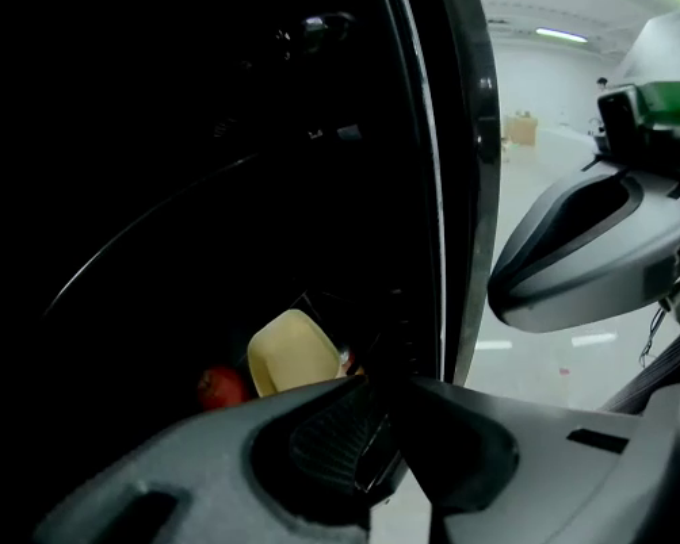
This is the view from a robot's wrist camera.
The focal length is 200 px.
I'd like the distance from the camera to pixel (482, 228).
15.8 centimetres
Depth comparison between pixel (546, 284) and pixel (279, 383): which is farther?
pixel (279, 383)
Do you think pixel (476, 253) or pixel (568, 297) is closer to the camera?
pixel (568, 297)
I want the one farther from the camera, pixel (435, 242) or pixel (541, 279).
pixel (435, 242)
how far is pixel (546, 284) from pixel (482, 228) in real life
13.0 centimetres
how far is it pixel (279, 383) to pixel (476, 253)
31.4 centimetres
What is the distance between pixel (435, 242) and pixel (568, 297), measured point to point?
15.3 centimetres
